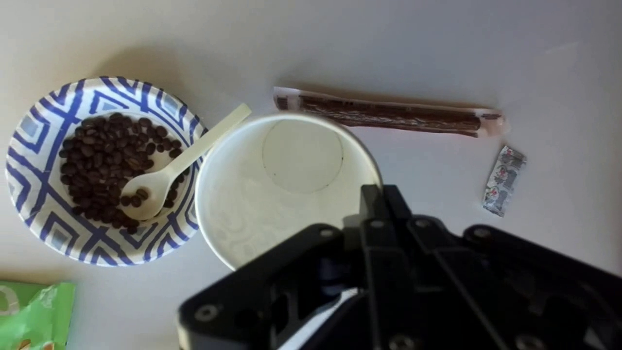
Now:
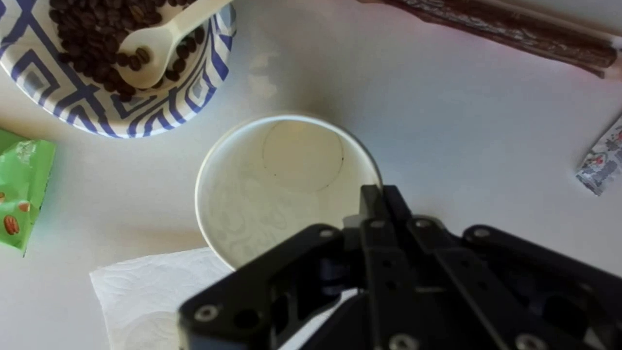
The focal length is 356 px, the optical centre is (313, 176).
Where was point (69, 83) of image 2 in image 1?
[85, 230]
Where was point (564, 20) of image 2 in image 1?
[440, 105]
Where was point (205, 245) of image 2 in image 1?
hidden
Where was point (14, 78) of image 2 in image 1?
[43, 239]
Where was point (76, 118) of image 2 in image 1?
[98, 258]
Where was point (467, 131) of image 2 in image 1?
hidden
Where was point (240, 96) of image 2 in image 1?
hidden
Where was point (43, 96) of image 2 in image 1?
[69, 246]
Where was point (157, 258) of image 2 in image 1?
out of view
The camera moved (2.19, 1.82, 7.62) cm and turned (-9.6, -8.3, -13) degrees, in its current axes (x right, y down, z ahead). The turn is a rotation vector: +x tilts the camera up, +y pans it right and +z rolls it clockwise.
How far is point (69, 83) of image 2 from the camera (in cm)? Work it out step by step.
Match in image 1: (85, 230)
Lens distortion: small
Corrected for the turn = (85, 230) rotated by (9.6, 8.3, 13) degrees = (152, 126)
Parallax in x = 152 - 69 = 83 px
Pixels from centre = 152 - 313 = -161 px
Depth = (focal length * move right - pixels from centre * move ahead) / parallax = (356 * 2.19 - (-161) * 7.62) / 83 = (779.64 - (-1226.82)) / 83 = 2006.46 / 83 = 24.2 cm
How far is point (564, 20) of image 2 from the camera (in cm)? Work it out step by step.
Match in image 1: (440, 105)
Lens distortion: small
Corrected for the turn = (440, 105) rotated by (9.6, 8.3, 13) degrees = (531, 74)
Parallax in y = 74 - 20 = 54 px
Pixels from centre = 74 - 176 = -102 px
Depth = (focal length * move down - pixels from centre * move ahead) / parallax = (356 * 1.82 - (-102) * 7.62) / 54 = (647.92 - (-777.24)) / 54 = 1425.16 / 54 = 26.4 cm
